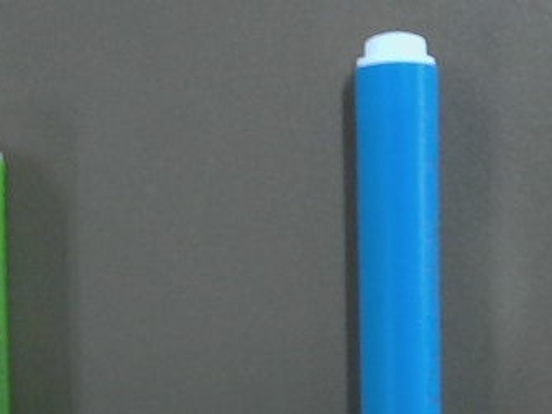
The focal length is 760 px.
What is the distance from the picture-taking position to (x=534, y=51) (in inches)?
5.77

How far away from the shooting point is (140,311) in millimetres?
159

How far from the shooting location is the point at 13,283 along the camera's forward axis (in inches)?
6.37

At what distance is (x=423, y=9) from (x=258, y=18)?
3.3 centimetres

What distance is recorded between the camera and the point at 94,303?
0.160 meters

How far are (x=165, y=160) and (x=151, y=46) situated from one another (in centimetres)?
2.3

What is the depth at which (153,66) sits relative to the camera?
0.156 m

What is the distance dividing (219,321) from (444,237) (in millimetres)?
49

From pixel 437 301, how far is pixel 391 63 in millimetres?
46

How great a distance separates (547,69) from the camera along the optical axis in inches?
5.76

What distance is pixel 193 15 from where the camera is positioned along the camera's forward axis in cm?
15.5

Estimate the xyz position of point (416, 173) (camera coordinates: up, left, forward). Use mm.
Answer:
(6, -26, 138)

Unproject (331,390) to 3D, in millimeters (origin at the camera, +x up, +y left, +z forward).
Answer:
(-37, -11, 155)

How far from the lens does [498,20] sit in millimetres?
147

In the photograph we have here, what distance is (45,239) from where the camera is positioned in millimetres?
161

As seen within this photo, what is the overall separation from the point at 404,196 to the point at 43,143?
0.074m

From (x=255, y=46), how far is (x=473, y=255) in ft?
0.200

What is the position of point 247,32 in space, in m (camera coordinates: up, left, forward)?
(0.035, 0.006, 0.154)
